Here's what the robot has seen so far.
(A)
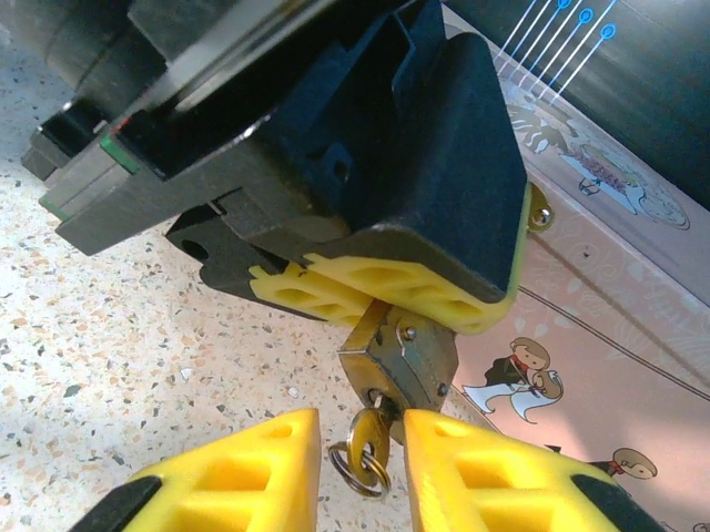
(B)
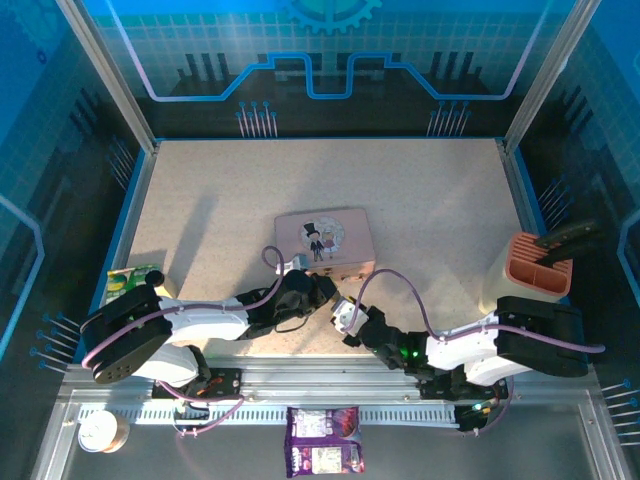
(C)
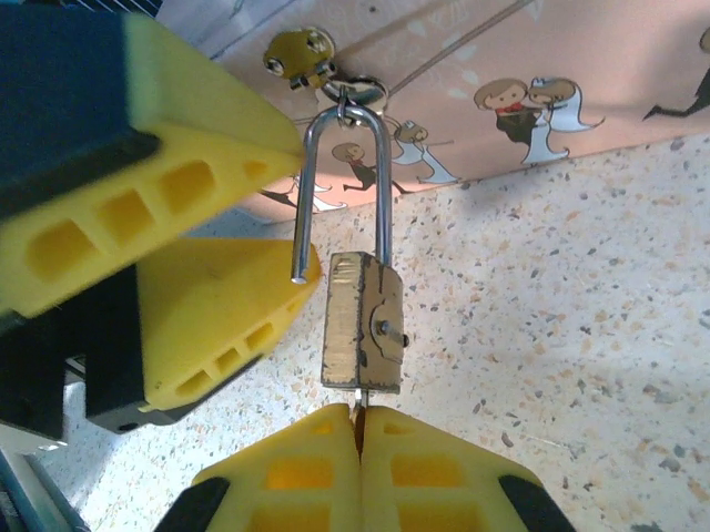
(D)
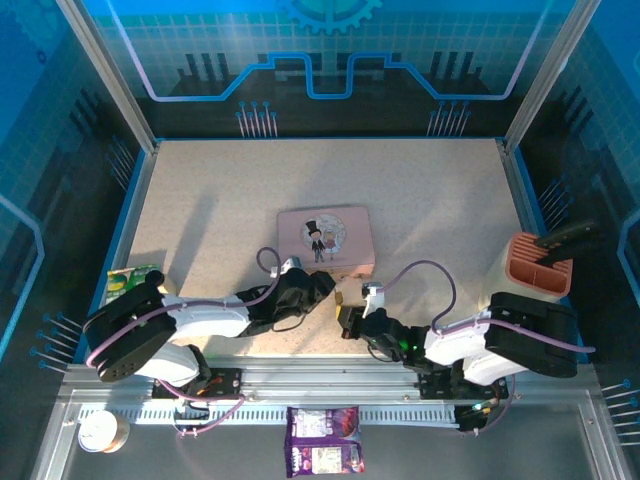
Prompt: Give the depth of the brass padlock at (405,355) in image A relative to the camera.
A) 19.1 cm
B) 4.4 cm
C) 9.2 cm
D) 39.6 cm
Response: C

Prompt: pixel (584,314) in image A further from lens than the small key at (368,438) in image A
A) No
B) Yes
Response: B

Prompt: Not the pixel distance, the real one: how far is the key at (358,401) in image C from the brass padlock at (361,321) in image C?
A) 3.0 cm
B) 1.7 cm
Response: B

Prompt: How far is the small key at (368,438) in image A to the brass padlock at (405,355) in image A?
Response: 1.8 cm.

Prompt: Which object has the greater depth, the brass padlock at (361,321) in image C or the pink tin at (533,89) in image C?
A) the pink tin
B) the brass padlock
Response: A

